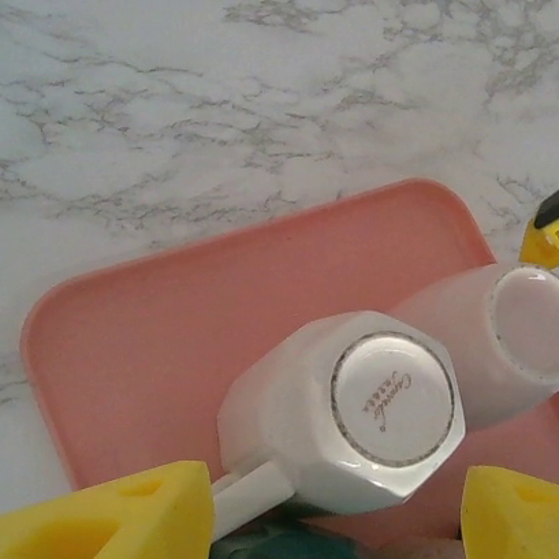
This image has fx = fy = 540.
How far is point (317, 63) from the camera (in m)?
0.36
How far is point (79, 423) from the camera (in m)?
0.24
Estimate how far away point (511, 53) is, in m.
0.43
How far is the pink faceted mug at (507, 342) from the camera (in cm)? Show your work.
Physical span ≈ 6.5 cm
Endpoints: (460, 273), (546, 398)
Span in pixels = sqrt((546 - 460)^2 + (398 - 273)^2) = 152 px
Depth = focal length * physical span / span in pixels = 540 * 6.5 / 152 = 23.1 cm
